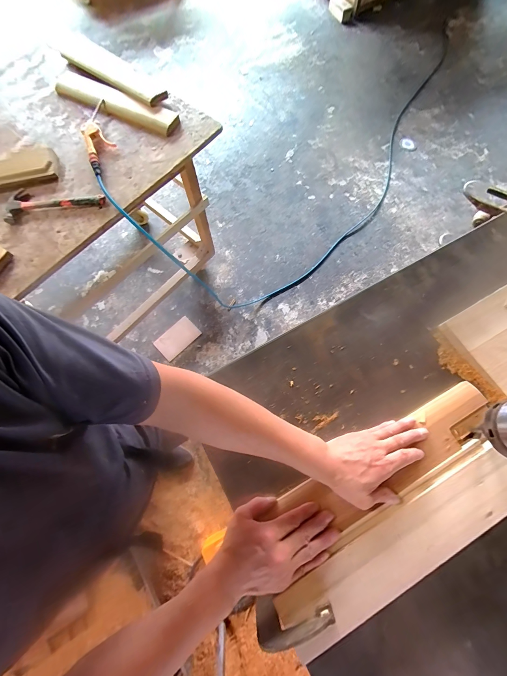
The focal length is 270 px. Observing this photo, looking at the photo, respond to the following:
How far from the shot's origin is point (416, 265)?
0.567m

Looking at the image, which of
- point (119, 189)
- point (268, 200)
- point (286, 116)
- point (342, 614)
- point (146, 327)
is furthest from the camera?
point (286, 116)

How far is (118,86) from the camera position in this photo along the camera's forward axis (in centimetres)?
90.8

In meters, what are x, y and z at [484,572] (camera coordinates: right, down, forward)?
(0.342, 0.346, 0.403)

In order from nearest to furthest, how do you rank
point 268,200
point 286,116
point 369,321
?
point 369,321, point 268,200, point 286,116

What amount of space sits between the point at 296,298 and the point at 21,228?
1.201 m

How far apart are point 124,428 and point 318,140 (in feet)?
7.334

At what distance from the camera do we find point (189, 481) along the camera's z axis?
127.2 centimetres

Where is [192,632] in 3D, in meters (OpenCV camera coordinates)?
(-0.076, 0.365, 0.337)

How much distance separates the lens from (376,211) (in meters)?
1.727

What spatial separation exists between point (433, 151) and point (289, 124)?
1.036 meters

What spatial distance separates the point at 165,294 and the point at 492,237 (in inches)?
49.66

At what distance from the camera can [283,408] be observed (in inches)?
18.93

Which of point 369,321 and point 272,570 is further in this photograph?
point 369,321

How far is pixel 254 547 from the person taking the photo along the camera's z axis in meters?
0.362

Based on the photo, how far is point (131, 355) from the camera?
0.306 metres

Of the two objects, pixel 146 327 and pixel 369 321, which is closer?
pixel 369 321

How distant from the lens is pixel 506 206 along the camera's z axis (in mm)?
1542

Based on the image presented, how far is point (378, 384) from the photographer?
49.3 cm

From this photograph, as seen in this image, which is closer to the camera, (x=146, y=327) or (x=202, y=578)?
(x=202, y=578)

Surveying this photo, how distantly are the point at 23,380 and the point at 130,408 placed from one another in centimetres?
10.4

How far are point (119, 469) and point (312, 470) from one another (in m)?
0.285

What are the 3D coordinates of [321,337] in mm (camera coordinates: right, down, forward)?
(129, -1, 520)
